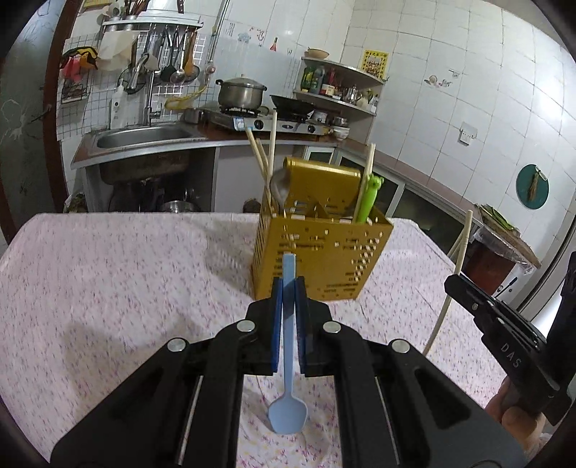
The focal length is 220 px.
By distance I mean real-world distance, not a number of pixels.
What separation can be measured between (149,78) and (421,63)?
1981 mm

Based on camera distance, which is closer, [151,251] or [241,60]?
[151,251]

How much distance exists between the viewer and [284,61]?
1.390 metres

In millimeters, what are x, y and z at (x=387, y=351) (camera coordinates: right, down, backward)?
(33, 41, -61)

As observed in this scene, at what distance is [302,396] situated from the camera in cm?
18.0

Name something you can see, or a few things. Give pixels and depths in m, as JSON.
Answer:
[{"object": "caddy", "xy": [316, 252], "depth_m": 0.244}, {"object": "blue spoon", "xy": [288, 360], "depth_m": 0.115}]

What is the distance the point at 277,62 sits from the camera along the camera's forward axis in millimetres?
1360

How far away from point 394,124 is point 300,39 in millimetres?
1076

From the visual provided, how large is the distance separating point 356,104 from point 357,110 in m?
0.227

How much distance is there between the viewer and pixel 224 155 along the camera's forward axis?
3.140 feet

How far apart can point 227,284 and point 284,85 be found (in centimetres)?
177.1

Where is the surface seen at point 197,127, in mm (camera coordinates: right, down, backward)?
(-474, -535, -1014)

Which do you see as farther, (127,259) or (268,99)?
(268,99)

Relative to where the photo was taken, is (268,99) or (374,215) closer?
(374,215)

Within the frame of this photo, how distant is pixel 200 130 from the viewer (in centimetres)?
96.7

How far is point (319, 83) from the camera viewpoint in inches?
60.75

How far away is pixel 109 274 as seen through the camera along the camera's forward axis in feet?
0.756

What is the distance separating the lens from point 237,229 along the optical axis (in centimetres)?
38.8
